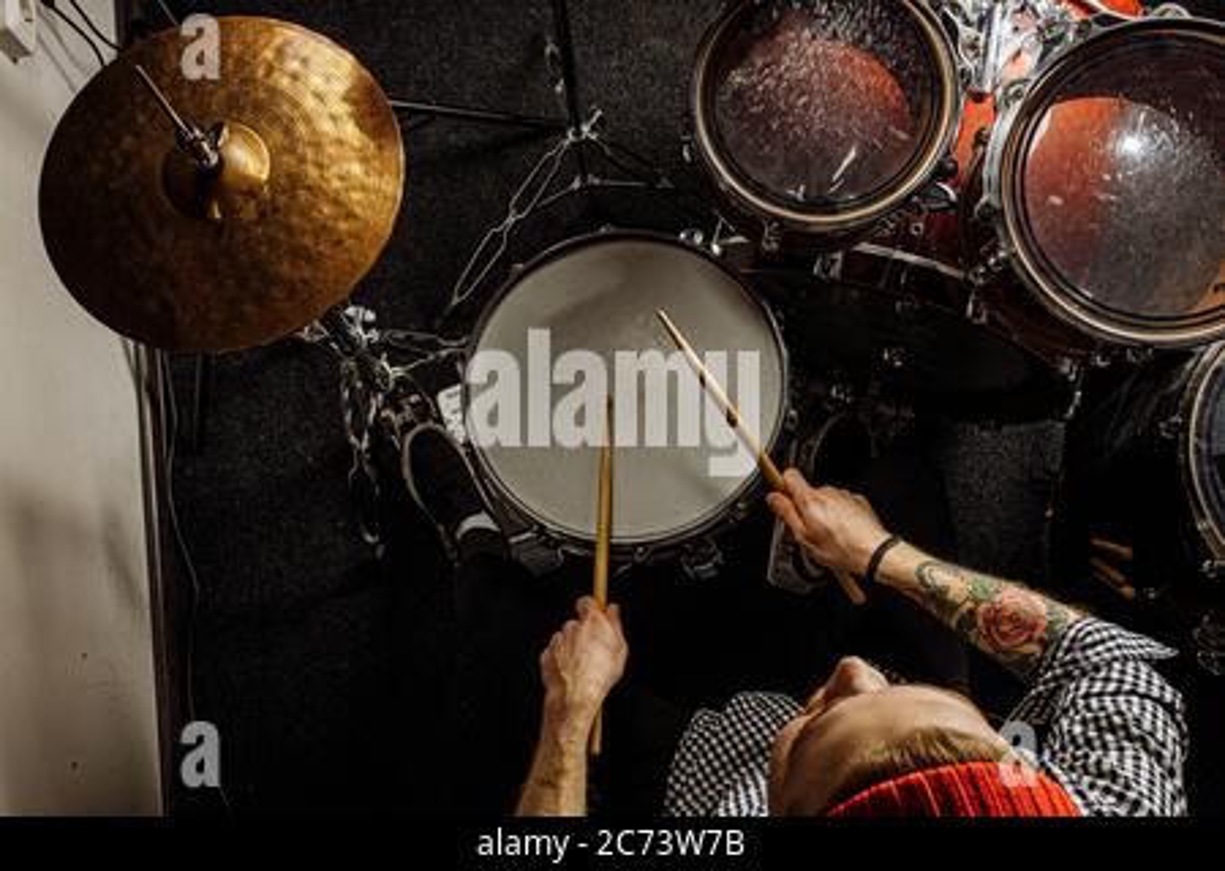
| camera depth of the gold cymbal | 5.3 feet |
| camera distance the spot at pixel (660, 194) minus the wooden drumstick at (602, 551) | 1.5 feet |
| how much farther the spot at pixel (210, 611) is than the spot at pixel (186, 278) | 1.9 feet |
| the snare drum at (608, 344) depth from viewpoint | 6.1 feet |
